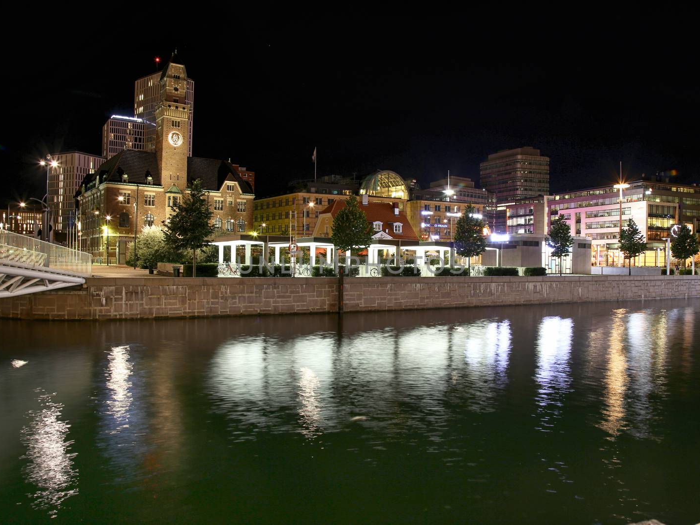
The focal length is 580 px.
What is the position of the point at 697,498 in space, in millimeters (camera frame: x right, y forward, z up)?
(6690, 11256, -4550)

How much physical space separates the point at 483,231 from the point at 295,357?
43.4m

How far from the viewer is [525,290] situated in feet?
175

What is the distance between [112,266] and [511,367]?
66.8 meters

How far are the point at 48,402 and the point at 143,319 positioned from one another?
60.4ft

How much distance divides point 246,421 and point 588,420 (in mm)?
9611

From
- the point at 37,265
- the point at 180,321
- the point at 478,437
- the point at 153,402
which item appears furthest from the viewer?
the point at 180,321

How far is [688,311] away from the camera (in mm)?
51565

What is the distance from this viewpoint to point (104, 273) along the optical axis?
172 feet

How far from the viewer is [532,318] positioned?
43561 mm

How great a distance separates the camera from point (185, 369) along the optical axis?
23.0 meters

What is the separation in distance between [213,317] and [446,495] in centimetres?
2913

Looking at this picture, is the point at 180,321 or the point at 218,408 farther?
the point at 180,321

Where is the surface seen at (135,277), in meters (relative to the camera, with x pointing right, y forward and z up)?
(-13.43, 36.41, -0.96)

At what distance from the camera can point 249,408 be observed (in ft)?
57.5

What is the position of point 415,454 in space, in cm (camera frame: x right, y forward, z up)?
(153, 1353, -445)

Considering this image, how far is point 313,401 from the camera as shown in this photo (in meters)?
18.3

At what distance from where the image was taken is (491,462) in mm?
13077

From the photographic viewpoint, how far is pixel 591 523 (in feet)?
33.5

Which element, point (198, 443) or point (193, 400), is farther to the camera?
point (193, 400)

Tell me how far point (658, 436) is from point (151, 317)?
29502 mm

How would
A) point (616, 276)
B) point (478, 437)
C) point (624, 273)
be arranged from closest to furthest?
1. point (478, 437)
2. point (616, 276)
3. point (624, 273)

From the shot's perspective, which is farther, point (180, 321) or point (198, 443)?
point (180, 321)
